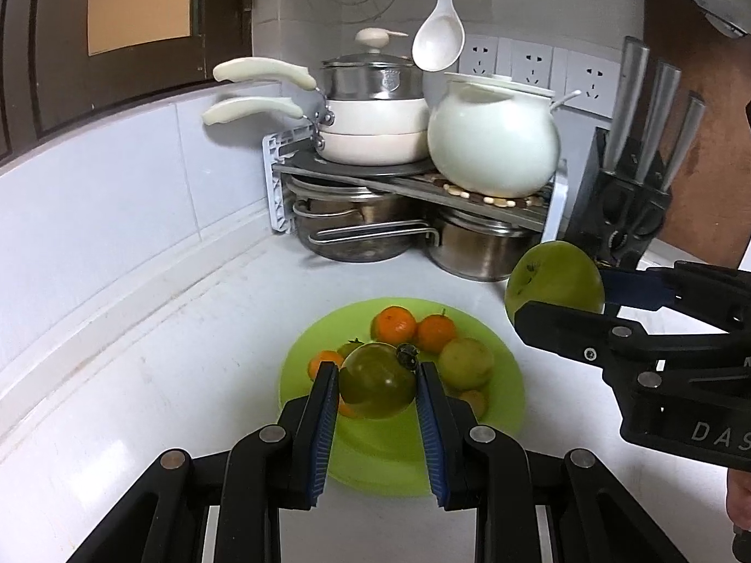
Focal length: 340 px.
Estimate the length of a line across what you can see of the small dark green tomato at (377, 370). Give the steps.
Actual span ~ 2.8 cm
Endpoints: (377, 342), (377, 419)
Span in the image = 419 - 342 = 77 px
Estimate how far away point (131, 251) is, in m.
0.337
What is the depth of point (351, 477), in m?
0.214
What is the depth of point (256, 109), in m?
0.363
